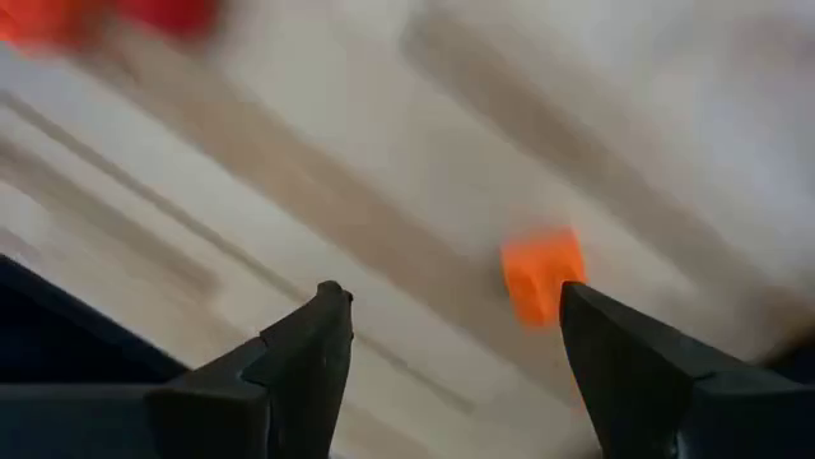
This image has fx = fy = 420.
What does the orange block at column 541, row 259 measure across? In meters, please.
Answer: 0.034
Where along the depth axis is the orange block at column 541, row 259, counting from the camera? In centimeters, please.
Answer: 18.5
